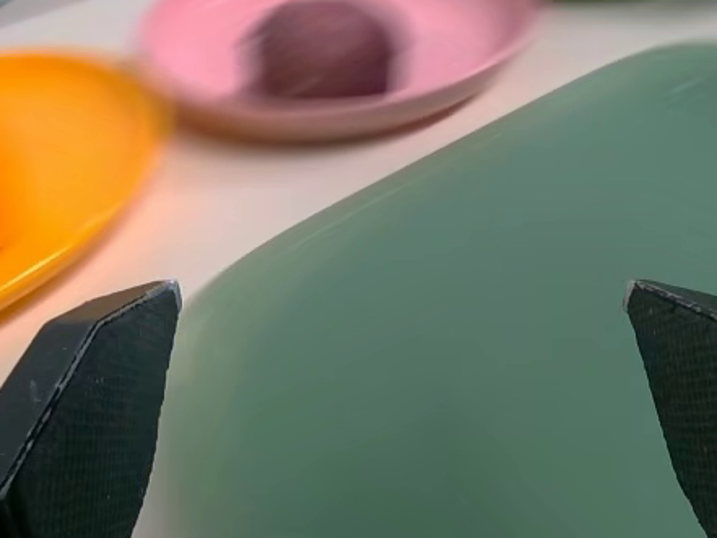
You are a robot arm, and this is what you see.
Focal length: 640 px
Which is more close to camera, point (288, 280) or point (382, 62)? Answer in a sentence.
Measured from the camera, the closer of point (288, 280) and point (382, 62) is point (288, 280).
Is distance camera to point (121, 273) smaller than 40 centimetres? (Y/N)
Y
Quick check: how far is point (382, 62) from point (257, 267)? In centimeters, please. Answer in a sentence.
Between point (382, 62) and point (257, 267), the distance is 10.8 centimetres.
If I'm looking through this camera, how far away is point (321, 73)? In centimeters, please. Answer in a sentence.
Point (321, 73) lies at roughly 25.4 centimetres from the camera.
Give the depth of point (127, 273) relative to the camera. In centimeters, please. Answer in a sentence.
By my estimate, point (127, 273) is 22.4 centimetres from the camera.
